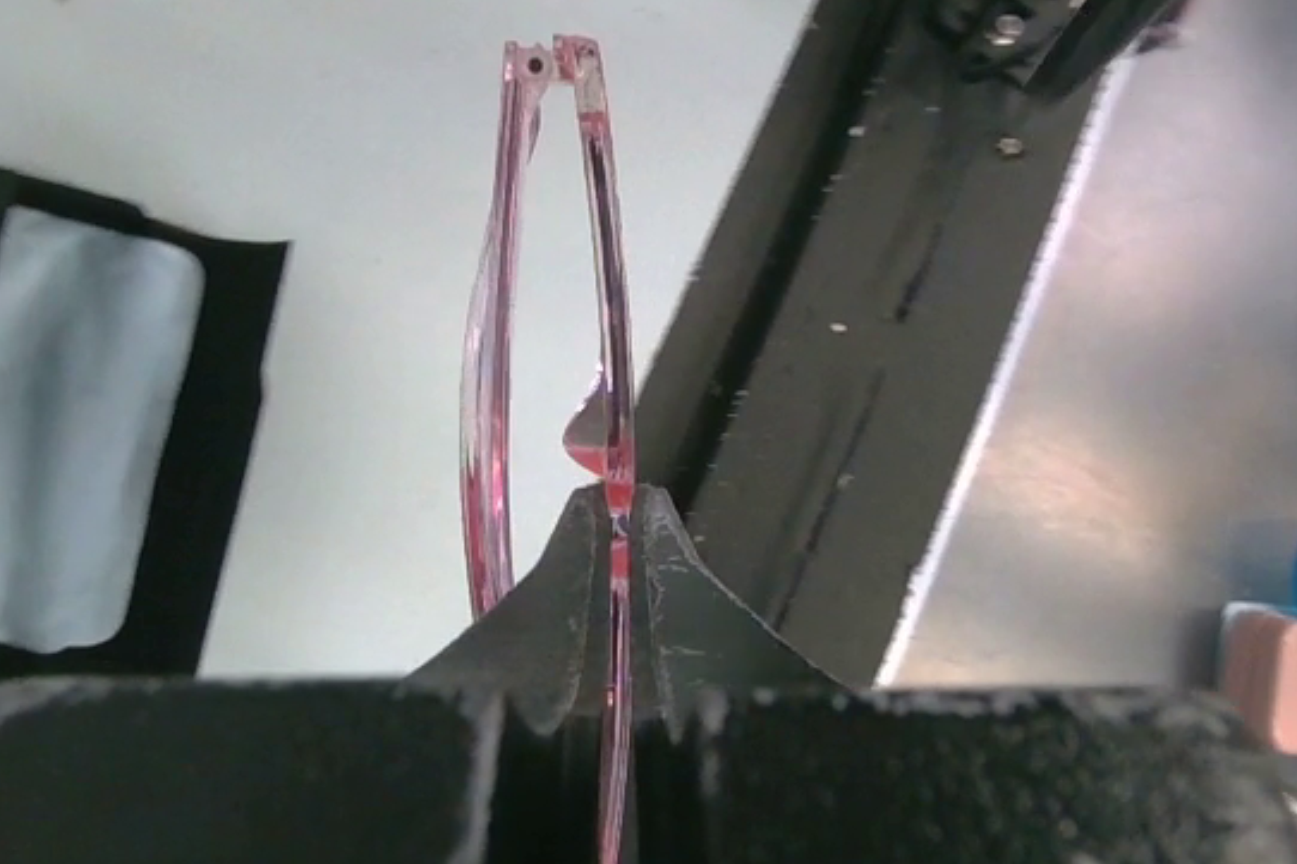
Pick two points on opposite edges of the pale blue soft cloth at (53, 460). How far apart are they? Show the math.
Real size ≈ 14.0 cm
Endpoints: (9, 642), (110, 233)
Size in the image = √((110 - 9)² + (642 - 233)²) = 421 px
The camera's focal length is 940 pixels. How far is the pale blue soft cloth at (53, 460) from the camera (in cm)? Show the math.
Depth = focal length × real size / size in the image = 940 × 14.0 / 421 = 31.3 cm
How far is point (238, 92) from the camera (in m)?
0.337
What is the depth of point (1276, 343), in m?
0.527
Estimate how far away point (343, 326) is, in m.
0.349
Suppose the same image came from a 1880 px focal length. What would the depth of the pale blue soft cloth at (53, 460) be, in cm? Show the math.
Depth = focal length × real size / size in the image = 1880 × 14.0 / 421 = 62.5 cm
